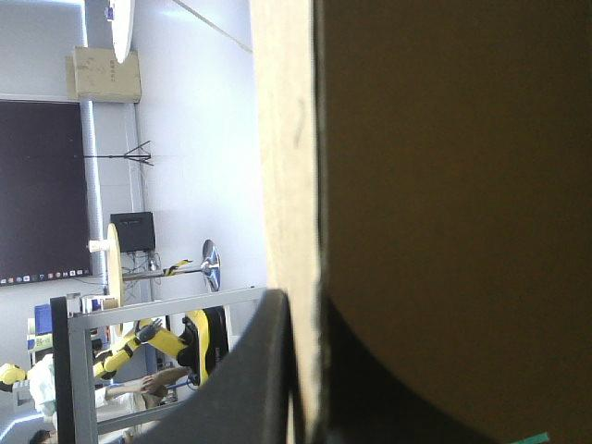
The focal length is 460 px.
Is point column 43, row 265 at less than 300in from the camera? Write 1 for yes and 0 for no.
1
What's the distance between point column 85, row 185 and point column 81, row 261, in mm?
727mm
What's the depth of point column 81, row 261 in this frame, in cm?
428.7cm
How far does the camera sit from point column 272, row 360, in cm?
8.1cm
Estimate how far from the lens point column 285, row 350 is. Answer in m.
0.090m
